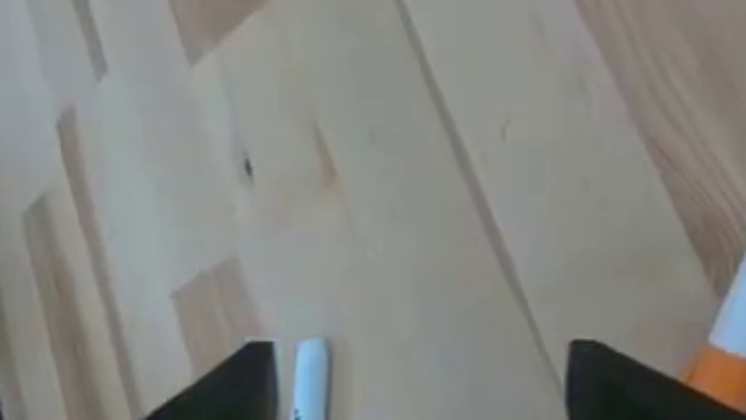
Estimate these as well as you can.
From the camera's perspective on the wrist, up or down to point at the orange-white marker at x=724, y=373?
down
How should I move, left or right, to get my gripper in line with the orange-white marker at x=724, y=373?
right
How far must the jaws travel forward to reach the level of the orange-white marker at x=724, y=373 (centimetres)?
4
